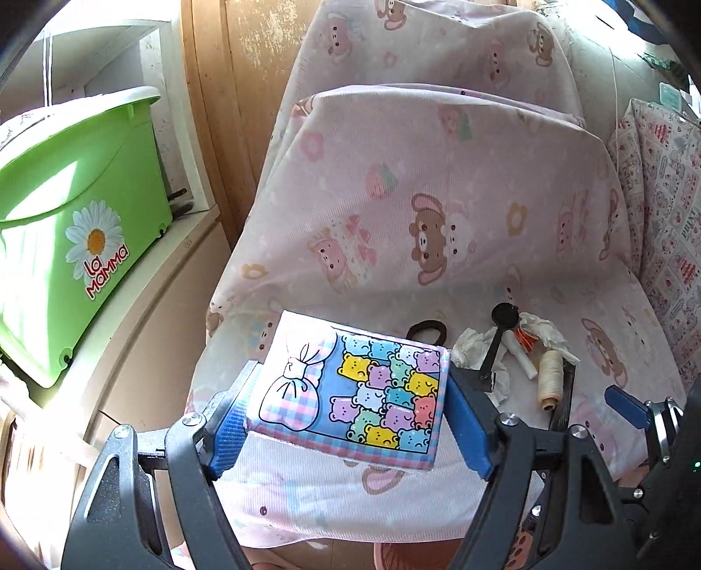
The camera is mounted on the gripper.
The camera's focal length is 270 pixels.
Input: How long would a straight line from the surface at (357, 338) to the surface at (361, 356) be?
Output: 8 mm.
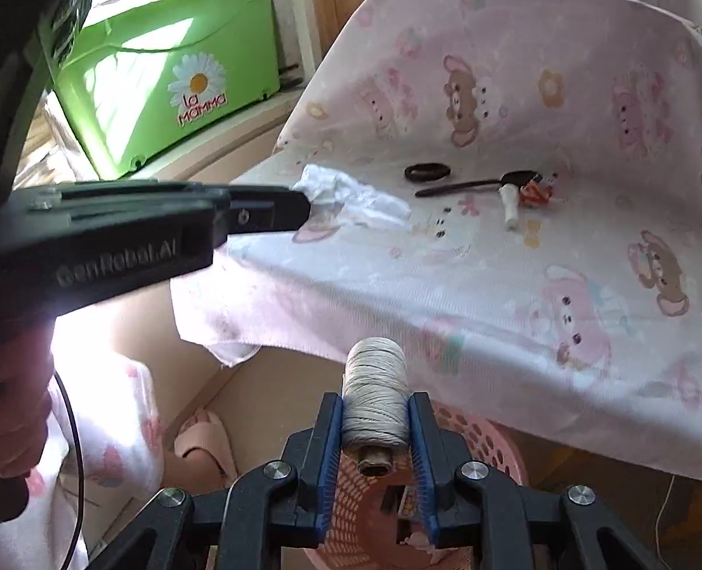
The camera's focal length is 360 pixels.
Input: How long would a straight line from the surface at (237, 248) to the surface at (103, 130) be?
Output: 348 mm.
